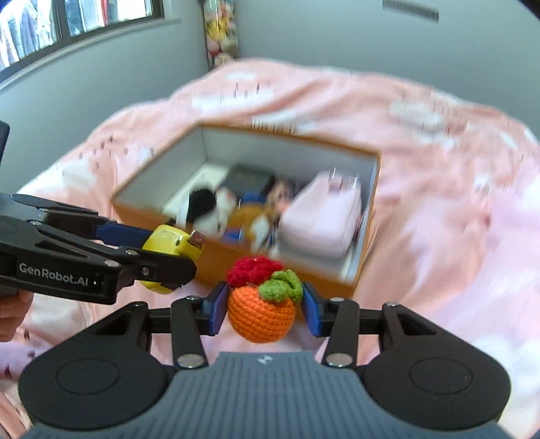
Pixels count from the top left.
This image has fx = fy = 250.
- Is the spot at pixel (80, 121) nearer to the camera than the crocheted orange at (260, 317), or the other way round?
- Pretty sure it's the crocheted orange at (260, 317).
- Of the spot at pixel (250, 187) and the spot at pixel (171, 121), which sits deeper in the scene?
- I think the spot at pixel (171, 121).
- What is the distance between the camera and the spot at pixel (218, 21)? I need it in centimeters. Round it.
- I'd say 150 centimeters.
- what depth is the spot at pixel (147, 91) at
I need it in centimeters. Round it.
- I'd say 145 centimeters.
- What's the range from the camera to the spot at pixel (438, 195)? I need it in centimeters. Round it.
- I'd say 39 centimeters.
